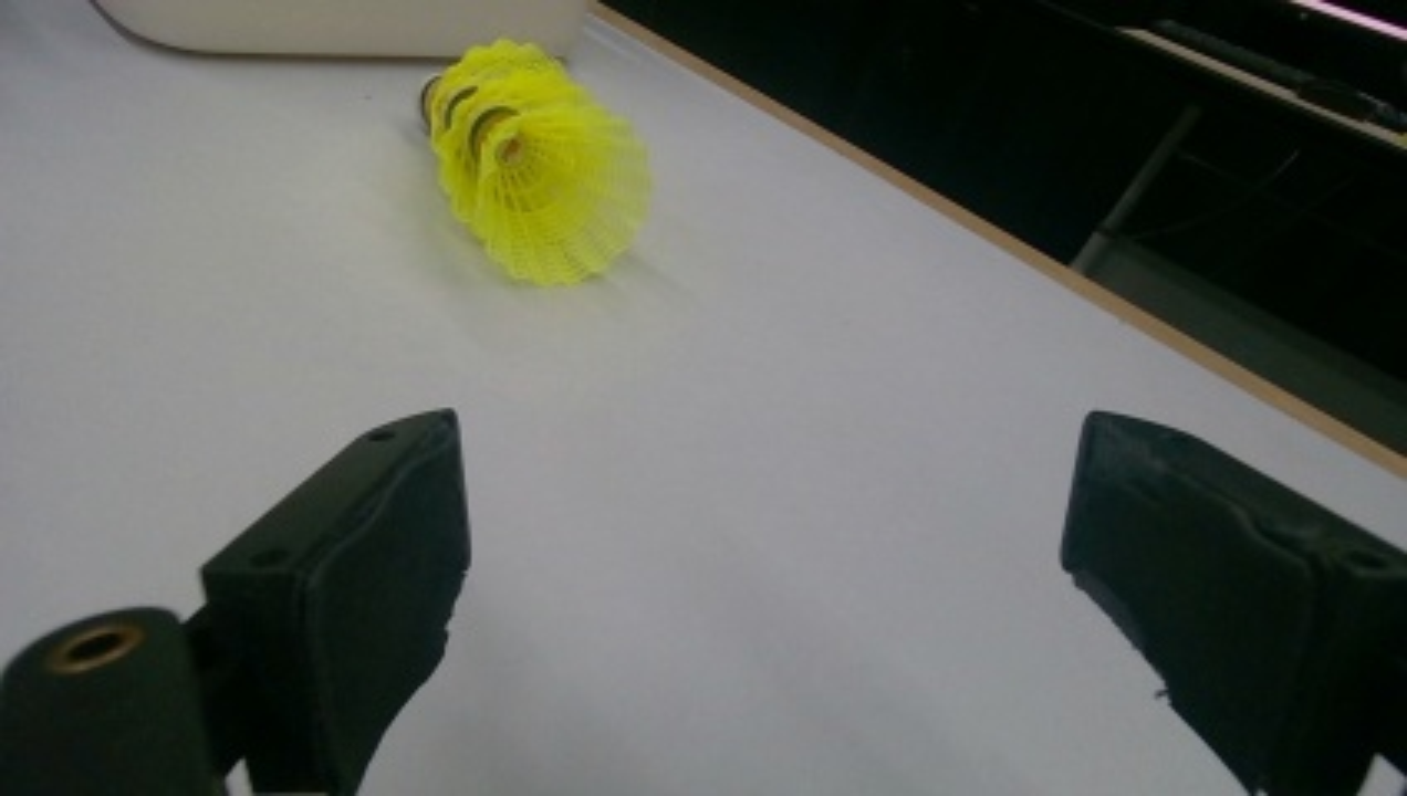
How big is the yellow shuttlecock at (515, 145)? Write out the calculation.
Physical size ≈ 9.6 cm
Edges: (444, 74), (620, 250)
Size in pixels = √((620 - 444)² + (250 - 74)²) = 249 px
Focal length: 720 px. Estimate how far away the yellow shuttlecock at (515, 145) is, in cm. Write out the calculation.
Distance from the camera = focal length · physical size / size in pixels = 720 · 9.6 / 249 = 27.8 cm
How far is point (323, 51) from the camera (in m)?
0.34
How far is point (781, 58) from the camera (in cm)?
147.7
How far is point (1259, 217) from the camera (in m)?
1.41
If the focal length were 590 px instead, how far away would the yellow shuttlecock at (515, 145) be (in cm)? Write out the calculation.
Distance from the camera = focal length · physical size / size in pixels = 590 · 9.6 / 249 = 22.7 cm
